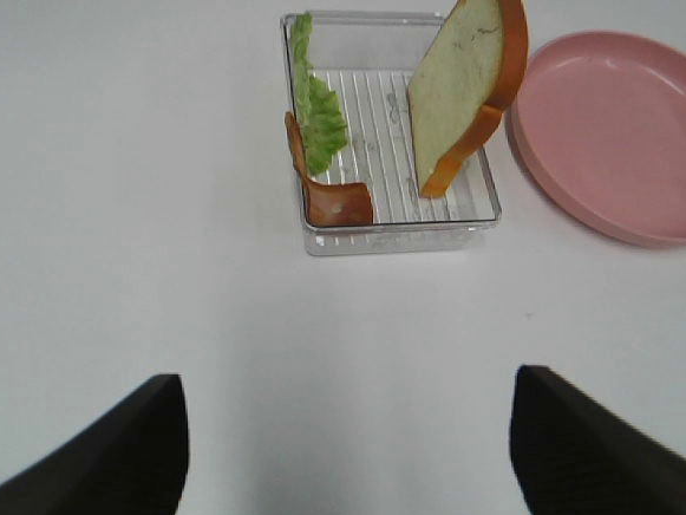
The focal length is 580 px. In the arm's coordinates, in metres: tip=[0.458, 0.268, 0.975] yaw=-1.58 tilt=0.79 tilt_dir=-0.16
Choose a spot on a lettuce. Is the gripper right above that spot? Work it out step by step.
Lettuce: pixel (318, 109)
Where the gripper would land: (271, 480)
Gap right in the image ≈ 0.020 m
Gap up in the image ≈ 0.274 m
Image right, in the arm's axes = (cos(yaw), sin(yaw)) = (cos(-1.58), sin(-1.58)) = (-0.009, -1.000)
Image up, in the arm's axes = (-sin(yaw), cos(yaw)) = (1.000, -0.009)
Move = gap right · image right + gap up · image up = 0.020 · (-0.009, -1.000) + 0.274 · (1.000, -0.009) = (0.274, -0.022) m
New position = tip + move = (0.458, 0.268) + (0.274, -0.022) = (0.732, 0.246) m
Length of the move = √(0.274² + (-0.022)²) = 0.275 m
Lined up (within 0.02 m)? 0.275 ≥ 0.02, so no
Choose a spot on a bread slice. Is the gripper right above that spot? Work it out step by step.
Bread slice: pixel (464, 83)
Where the gripper would land: (271, 480)
Gap right in the image ≈ 0.106 m
Gap up in the image ≈ 0.240 m
Image right, in the arm's axes = (cos(yaw), sin(yaw)) = (cos(-1.58), sin(-1.58)) = (-0.009, -1.000)
Image up, in the arm's axes = (-sin(yaw), cos(yaw)) = (1.000, -0.009)
Move = gap right · image right + gap up · image up = 0.106 · (-0.009, -1.000) + 0.240 · (1.000, -0.009) = (0.239, -0.108) m
New position = tip + move = (0.458, 0.268) + (0.239, -0.108) = (0.697, 0.160) m
Length of the move = √(0.239² + (-0.108)²) = 0.262 m
Lined up (within 0.02 m)? 0.262 ≥ 0.02, so no
